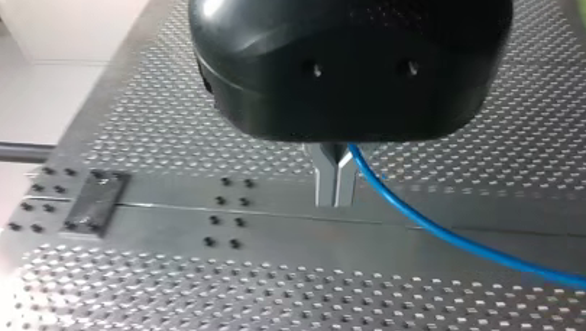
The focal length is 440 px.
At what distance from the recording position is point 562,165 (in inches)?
21.39

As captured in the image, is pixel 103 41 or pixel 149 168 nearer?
pixel 149 168

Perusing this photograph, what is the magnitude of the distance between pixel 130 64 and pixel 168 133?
0.197m

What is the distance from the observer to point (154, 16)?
850 mm

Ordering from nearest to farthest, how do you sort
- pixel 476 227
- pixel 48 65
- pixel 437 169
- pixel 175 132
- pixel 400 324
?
pixel 400 324 → pixel 476 227 → pixel 437 169 → pixel 175 132 → pixel 48 65

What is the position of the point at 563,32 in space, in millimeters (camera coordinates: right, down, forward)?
(451, -222, 736)

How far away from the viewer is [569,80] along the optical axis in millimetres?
653

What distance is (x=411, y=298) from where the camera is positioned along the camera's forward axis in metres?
0.441

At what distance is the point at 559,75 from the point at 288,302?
1.749 ft

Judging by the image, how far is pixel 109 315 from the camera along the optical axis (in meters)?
0.452

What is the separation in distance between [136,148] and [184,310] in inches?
10.22

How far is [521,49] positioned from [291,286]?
21.50 inches

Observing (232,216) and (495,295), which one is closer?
(495,295)

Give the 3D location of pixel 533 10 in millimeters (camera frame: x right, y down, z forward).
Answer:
(426, -274, 785)

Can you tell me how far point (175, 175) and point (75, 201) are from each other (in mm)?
123

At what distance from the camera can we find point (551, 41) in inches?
28.39

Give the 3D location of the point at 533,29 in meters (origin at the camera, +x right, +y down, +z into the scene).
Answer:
(0.405, -0.229, 0.746)

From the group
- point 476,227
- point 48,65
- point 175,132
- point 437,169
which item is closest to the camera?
point 476,227

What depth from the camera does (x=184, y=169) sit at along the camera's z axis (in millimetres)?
579

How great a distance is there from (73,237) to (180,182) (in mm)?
137

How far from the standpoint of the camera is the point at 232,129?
2.060ft

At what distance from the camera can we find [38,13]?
72.21 inches
